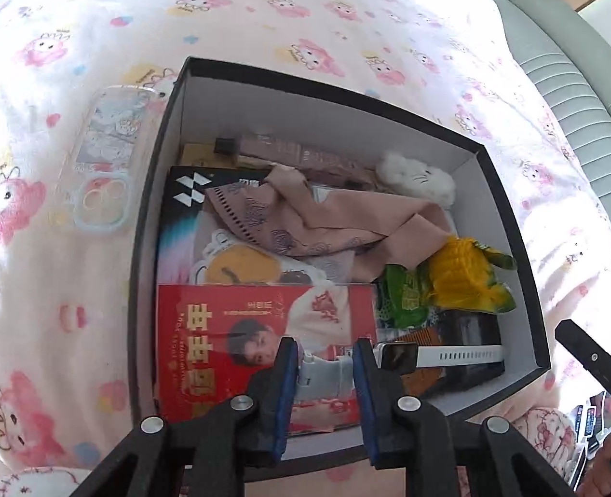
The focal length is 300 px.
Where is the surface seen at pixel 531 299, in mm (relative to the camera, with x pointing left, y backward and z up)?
(-203, -208, -42)

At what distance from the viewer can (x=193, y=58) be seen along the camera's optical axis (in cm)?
16.4

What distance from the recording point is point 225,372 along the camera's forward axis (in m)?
0.152

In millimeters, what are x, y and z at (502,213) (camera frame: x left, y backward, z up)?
(-194, -247, 39)

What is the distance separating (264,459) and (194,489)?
0.069 ft

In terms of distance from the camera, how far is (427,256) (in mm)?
226

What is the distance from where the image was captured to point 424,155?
0.281m

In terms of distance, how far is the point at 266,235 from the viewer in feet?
0.613

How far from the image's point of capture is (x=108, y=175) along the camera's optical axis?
19.6cm

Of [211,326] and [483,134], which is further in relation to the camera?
[483,134]

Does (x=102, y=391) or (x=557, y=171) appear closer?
(x=102, y=391)

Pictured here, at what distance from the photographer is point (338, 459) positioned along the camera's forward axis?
11.3cm

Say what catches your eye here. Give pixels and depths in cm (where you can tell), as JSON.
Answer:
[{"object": "blanket", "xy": [323, 15]}, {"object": "open box", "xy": [507, 227], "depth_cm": 24.1}, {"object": "phone case", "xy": [104, 159], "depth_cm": 19.8}, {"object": "white-strapped watch", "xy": [420, 356], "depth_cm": 19.2}, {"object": "red booklet", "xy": [226, 343], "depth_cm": 15.9}]

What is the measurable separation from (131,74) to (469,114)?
0.571 meters

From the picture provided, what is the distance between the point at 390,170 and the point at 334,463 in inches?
9.82

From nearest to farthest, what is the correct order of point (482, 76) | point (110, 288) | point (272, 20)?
point (110, 288)
point (272, 20)
point (482, 76)

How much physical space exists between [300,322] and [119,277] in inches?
5.34

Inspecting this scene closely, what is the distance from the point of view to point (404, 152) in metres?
0.274
